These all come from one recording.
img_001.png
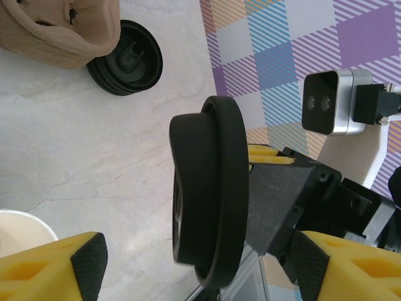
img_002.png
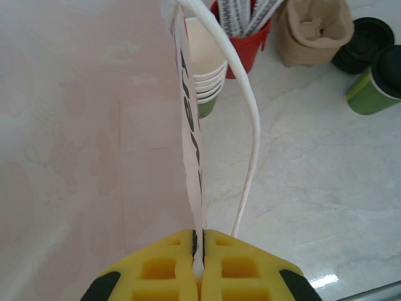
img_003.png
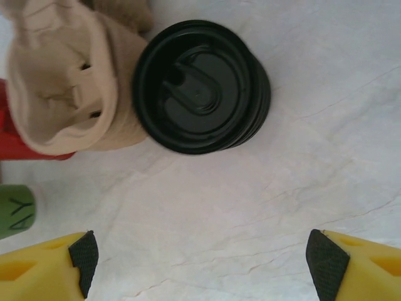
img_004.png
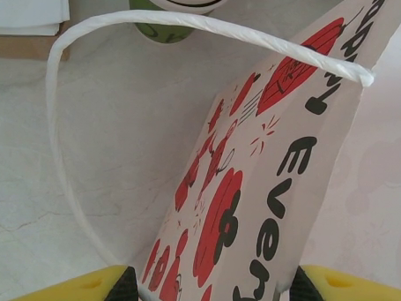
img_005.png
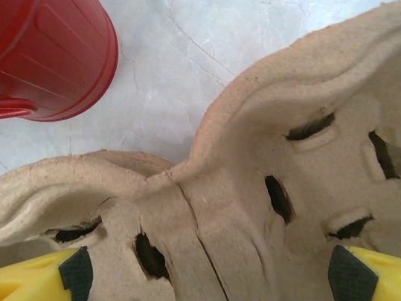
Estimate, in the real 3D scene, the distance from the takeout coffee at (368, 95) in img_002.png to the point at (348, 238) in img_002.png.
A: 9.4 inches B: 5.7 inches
A
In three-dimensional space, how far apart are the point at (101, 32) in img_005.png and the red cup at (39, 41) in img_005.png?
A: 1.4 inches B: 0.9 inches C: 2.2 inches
C
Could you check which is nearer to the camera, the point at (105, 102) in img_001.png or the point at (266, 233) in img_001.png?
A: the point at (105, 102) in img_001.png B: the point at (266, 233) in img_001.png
B
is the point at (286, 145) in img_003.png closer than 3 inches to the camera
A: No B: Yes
A
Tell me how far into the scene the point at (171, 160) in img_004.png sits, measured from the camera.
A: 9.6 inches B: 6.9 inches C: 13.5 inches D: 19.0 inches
C
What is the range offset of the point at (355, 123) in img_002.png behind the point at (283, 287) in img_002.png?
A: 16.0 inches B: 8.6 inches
A
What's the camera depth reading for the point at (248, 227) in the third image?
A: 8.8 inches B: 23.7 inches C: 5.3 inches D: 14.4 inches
A
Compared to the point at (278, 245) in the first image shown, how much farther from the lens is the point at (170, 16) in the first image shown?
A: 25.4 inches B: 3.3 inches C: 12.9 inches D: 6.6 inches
C
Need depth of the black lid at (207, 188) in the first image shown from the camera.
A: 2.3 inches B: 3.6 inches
B
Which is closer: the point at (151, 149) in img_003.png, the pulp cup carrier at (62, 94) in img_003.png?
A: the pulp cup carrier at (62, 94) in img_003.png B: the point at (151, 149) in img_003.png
A
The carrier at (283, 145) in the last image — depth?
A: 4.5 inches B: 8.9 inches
A
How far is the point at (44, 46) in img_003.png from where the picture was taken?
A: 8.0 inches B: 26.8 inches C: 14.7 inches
A
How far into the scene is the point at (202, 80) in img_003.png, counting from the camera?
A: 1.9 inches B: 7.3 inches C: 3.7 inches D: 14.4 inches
B
